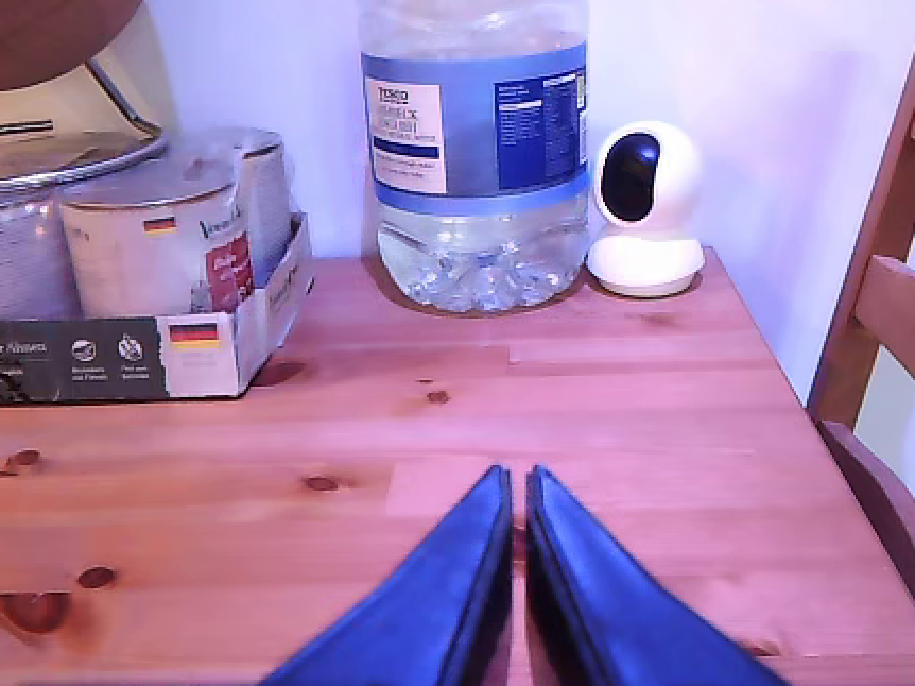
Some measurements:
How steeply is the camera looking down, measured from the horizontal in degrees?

26

